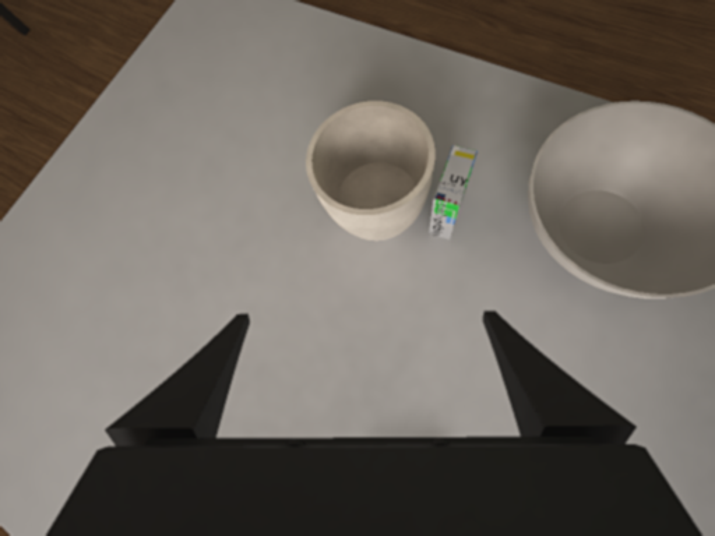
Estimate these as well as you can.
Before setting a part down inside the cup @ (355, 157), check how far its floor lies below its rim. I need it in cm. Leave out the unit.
7.1
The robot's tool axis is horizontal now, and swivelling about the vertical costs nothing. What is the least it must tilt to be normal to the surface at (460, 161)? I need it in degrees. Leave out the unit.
90
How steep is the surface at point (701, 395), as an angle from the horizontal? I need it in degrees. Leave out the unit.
0
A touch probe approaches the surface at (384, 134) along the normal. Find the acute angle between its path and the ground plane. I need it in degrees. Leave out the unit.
5
